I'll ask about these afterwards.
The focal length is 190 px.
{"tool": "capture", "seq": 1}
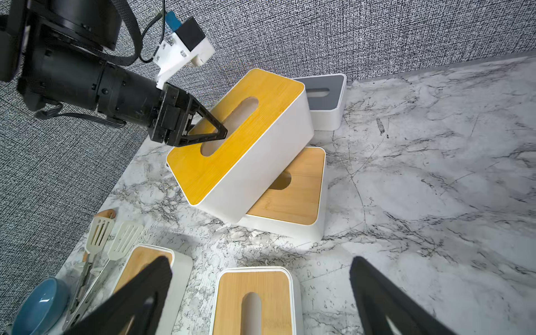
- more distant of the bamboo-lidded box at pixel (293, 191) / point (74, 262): point (74, 262)
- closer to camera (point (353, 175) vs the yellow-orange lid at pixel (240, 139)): the yellow-orange lid at pixel (240, 139)
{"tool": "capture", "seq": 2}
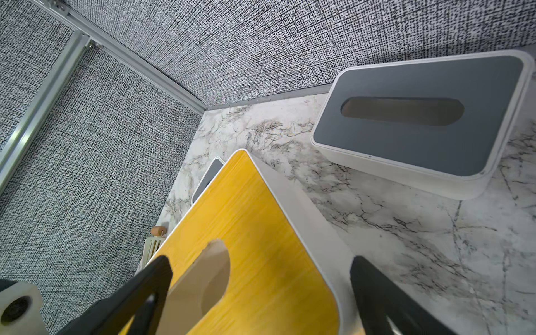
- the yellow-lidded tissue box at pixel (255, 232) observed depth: 5 inches
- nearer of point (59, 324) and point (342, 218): point (342, 218)
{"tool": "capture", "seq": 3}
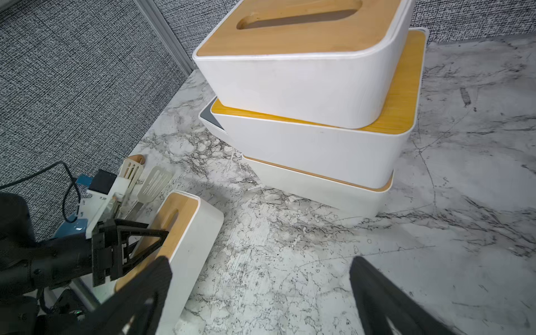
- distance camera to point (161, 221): 14 inches
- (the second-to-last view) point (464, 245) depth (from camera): 7 inches
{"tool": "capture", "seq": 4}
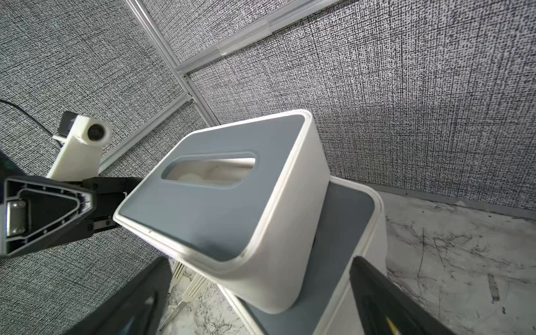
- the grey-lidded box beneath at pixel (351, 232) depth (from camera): 5 inches
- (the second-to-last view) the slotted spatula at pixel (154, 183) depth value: 20 inches
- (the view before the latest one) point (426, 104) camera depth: 14 inches
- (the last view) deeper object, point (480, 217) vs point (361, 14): point (480, 217)
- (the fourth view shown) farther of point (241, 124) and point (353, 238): point (241, 124)
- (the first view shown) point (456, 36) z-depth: 17 inches
